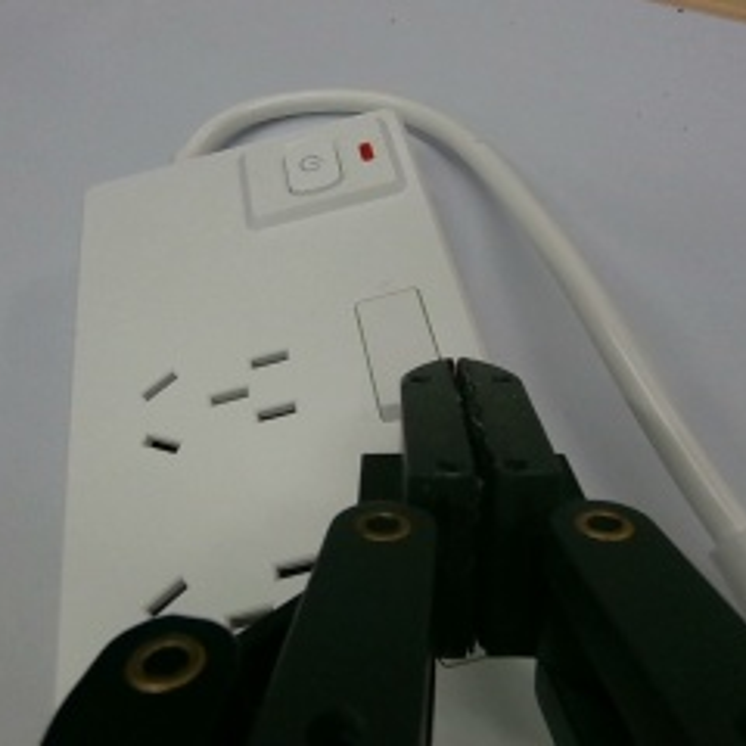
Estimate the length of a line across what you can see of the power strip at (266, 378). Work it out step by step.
Real size ≈ 8.3 cm
Endpoints: (71, 443), (467, 312)
Size in pixels = √((467 - 71)² + (443 - 312)²) = 417 px
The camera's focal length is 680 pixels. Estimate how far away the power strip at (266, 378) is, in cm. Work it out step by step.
Distance = focal length × real size / size in pixels = 680 × 8.3 / 417 = 13.5 cm
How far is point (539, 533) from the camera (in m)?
0.074
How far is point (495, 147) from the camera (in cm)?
19.8
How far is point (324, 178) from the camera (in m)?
0.159
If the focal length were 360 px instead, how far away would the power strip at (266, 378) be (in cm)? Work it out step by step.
Distance = focal length × real size / size in pixels = 360 × 8.3 / 417 = 7.2 cm
